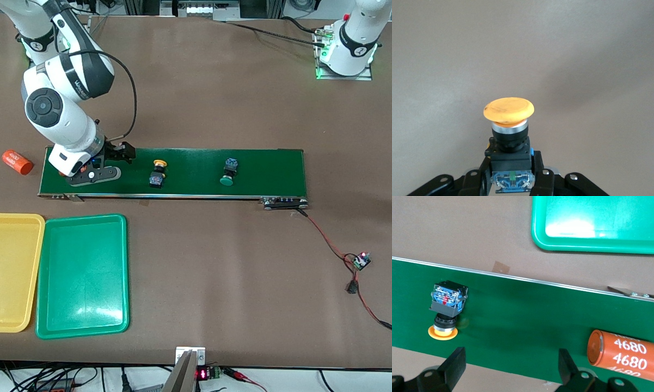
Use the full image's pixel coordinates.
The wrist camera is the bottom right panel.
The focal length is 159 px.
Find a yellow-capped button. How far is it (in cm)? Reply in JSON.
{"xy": [447, 307], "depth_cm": 20.7}
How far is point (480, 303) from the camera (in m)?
0.230
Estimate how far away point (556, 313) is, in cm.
21.8
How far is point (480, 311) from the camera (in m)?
0.233
